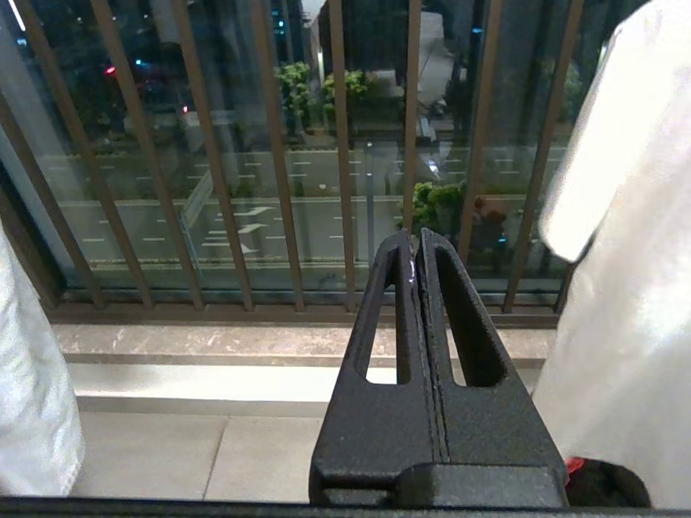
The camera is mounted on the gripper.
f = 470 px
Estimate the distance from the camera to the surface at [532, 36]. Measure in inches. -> ~31.6 inches
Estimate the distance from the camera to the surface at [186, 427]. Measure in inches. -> ~54.2 inches
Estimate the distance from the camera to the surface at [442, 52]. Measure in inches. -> ~32.9 inches
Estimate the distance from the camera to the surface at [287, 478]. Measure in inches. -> ~48.7 inches
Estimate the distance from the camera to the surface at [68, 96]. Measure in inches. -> ~37.8 inches
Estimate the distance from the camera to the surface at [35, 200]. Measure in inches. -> ~45.5 inches
